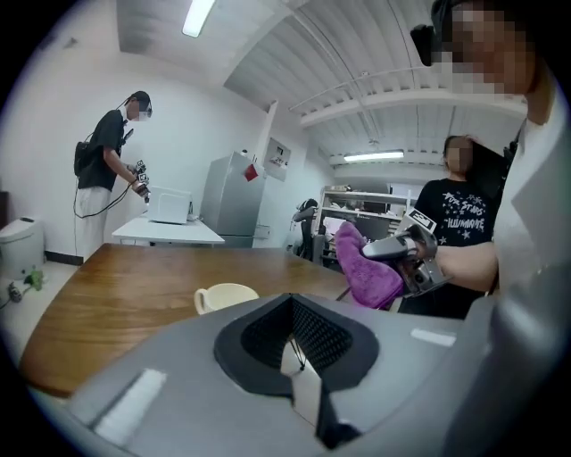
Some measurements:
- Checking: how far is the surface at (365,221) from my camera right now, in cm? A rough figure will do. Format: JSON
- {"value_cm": 226}
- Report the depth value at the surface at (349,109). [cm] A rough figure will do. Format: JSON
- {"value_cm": 149}
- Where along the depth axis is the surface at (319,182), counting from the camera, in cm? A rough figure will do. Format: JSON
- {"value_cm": 314}
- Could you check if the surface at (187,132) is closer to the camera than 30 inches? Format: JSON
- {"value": false}
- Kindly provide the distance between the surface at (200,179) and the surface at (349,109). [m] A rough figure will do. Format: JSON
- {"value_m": 2.30}
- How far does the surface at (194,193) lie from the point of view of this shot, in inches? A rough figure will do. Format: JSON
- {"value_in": 57}
